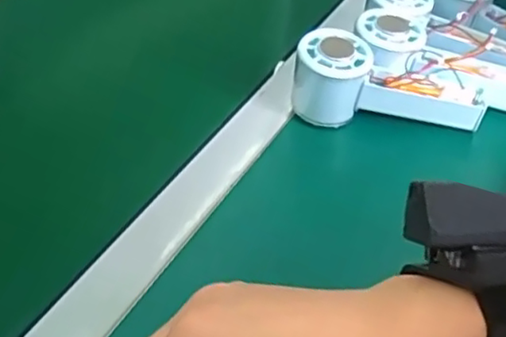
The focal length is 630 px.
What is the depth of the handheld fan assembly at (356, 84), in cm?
50.3
